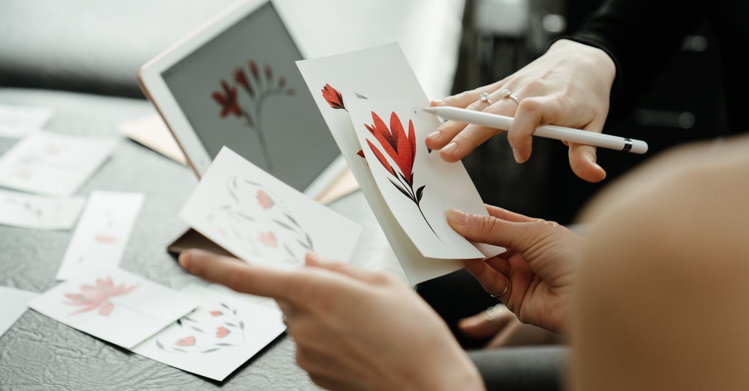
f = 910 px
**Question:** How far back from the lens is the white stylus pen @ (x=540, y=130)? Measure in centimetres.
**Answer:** 68.0

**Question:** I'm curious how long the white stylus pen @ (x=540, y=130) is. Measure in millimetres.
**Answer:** 168

